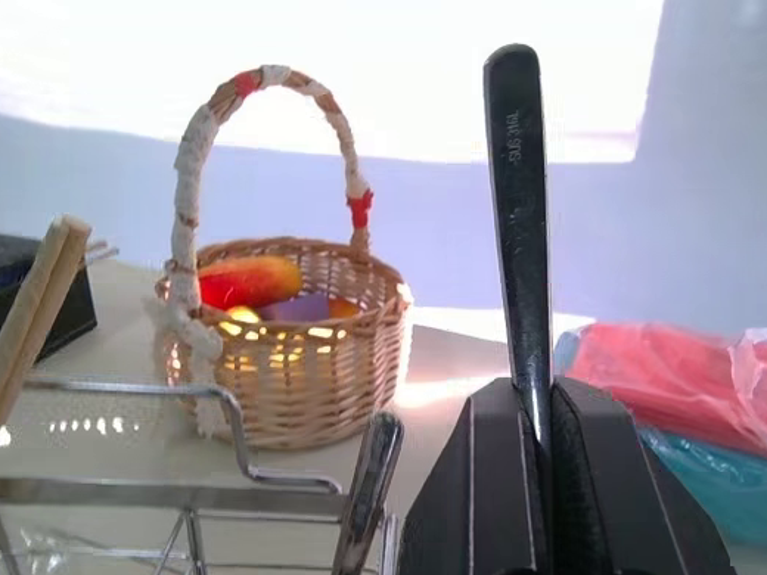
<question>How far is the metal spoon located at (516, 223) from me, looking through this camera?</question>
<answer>93 mm.</answer>
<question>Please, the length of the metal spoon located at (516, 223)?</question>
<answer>61 mm.</answer>
